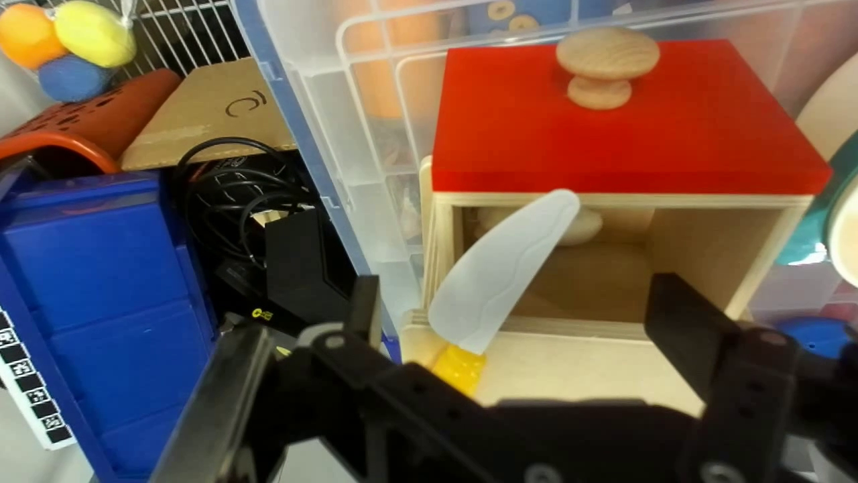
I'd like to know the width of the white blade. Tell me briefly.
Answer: Around 0.022 meters across.
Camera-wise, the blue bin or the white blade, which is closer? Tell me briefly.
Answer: The white blade is closer to the camera.
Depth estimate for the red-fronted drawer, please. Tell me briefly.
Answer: Its depth is about 0.156 meters.
